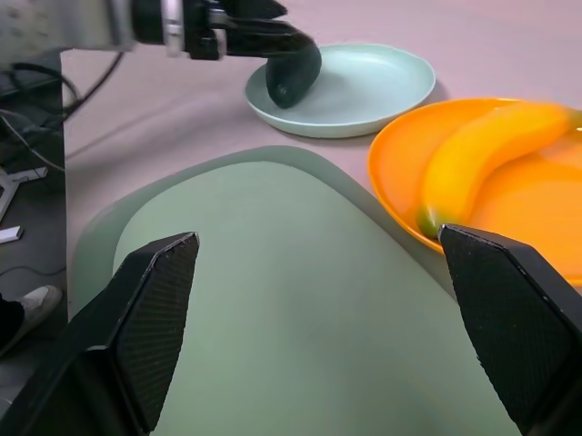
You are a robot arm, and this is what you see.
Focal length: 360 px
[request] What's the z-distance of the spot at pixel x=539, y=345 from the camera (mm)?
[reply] 63 millimeters.
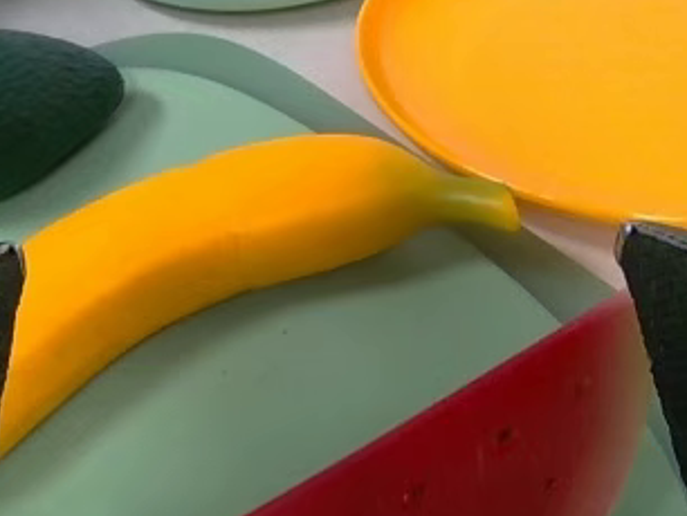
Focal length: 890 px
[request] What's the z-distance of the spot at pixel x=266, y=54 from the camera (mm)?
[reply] 337 millimeters.
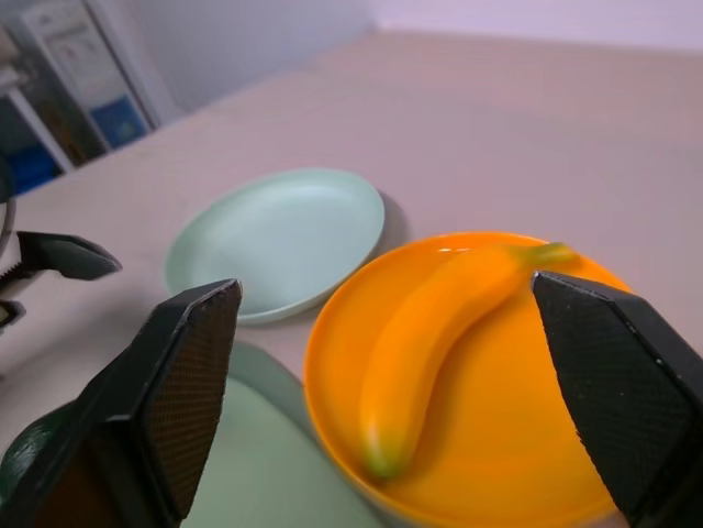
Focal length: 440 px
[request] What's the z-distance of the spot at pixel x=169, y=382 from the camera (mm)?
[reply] 64 millimeters.
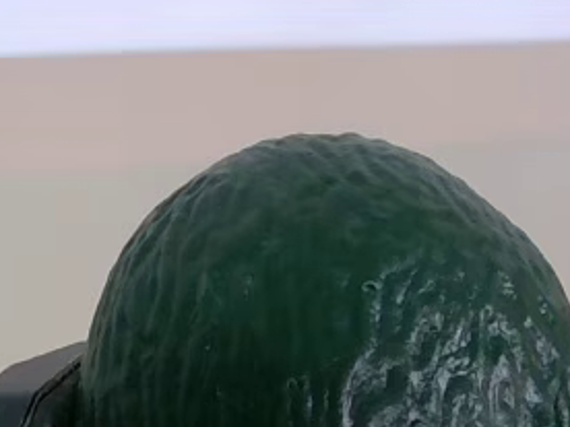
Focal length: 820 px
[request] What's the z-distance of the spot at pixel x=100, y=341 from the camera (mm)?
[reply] 77 millimeters.
